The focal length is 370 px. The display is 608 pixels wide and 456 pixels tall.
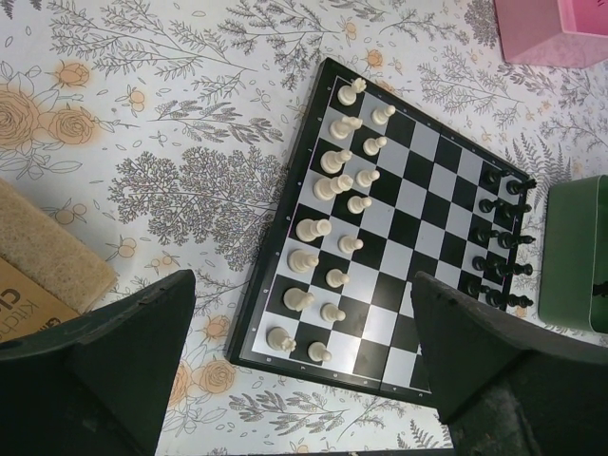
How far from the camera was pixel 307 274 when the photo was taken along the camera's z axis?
31.5cm

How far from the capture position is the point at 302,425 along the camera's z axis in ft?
1.05

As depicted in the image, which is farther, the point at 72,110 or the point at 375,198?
the point at 375,198

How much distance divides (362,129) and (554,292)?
0.31 meters

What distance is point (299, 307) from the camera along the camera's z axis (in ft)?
0.93

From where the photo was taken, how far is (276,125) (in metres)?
0.33

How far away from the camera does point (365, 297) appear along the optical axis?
0.34 m

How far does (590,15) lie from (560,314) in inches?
16.19

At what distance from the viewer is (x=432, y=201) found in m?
0.37

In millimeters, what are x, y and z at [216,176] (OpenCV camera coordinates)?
(-74, -46, 307)

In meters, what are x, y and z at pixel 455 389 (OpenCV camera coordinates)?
(0.041, 0.043, 0.100)

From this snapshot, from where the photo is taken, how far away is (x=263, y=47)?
0.33 metres

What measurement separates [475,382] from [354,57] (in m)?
0.35

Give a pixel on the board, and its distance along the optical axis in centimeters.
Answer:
(408,237), 35.9 centimeters

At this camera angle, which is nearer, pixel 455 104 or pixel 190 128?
pixel 190 128

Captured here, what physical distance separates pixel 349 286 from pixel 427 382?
0.13 meters

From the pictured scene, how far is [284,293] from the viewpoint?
30.6 cm

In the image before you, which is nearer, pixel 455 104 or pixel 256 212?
pixel 256 212
